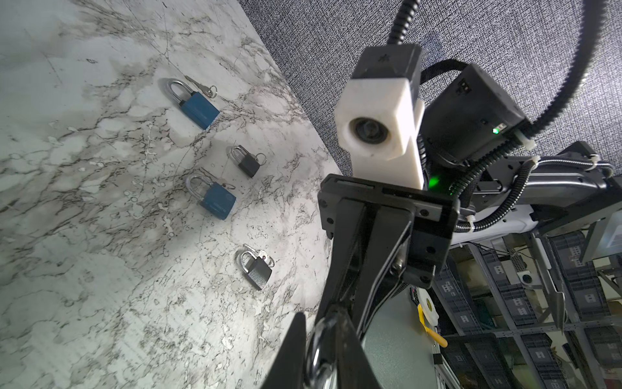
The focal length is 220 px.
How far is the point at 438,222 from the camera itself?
153 mm

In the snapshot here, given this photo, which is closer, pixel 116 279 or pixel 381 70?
pixel 381 70

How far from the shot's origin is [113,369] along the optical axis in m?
0.17

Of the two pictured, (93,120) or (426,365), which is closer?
(93,120)

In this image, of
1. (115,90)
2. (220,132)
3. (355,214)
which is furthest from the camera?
(220,132)

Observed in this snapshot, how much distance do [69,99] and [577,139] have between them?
936 millimetres

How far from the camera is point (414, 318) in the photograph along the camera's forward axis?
0.68 m

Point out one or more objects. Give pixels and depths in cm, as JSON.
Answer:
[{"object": "blue padlock", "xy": [198, 108], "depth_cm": 31.0}]

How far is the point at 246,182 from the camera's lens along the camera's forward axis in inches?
13.70

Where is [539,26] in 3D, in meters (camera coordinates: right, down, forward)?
(0.484, -0.360, 0.481)

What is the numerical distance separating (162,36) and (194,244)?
305 millimetres

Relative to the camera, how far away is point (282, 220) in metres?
0.38

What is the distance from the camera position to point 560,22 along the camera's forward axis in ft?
1.54

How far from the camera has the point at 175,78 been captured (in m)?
0.32

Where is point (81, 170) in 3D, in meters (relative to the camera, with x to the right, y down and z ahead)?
(-0.216, -0.025, 0.196)

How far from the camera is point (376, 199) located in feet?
0.49

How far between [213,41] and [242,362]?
1.660ft

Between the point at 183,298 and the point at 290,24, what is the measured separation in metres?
0.69
